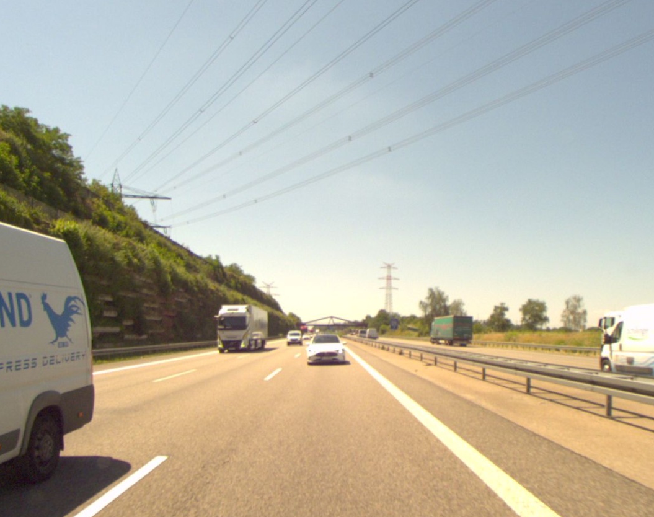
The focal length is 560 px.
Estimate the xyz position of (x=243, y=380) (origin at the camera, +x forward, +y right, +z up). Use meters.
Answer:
(19.31, -2.92, -4.29)

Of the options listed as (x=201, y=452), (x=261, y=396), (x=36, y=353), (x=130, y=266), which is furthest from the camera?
(x=130, y=266)

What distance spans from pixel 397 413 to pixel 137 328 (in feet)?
136

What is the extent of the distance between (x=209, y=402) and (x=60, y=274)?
7300 millimetres

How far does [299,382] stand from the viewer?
17.9 meters

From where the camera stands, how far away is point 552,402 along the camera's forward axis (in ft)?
40.3

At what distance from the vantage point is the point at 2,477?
5.03 metres

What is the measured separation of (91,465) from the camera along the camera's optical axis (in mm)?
6994

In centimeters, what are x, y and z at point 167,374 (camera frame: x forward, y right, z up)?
(2271, -659, -479)

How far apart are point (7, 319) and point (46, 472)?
1.74m

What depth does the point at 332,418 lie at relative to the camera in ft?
34.1

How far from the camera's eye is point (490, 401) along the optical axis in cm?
1246

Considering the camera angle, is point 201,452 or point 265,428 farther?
point 265,428

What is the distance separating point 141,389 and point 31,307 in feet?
38.4

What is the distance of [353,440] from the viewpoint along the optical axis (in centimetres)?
820

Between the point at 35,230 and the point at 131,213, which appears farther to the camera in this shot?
the point at 131,213

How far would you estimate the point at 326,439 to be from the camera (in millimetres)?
8384

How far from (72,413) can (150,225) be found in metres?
76.1

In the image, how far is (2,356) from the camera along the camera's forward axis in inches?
203

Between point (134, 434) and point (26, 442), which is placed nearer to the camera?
point (26, 442)

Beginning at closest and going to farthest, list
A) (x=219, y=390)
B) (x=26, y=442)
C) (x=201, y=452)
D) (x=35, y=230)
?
1. (x=26, y=442)
2. (x=201, y=452)
3. (x=219, y=390)
4. (x=35, y=230)

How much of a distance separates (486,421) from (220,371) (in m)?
15.9

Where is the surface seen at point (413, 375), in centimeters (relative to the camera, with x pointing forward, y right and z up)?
(1937, 302, -415)
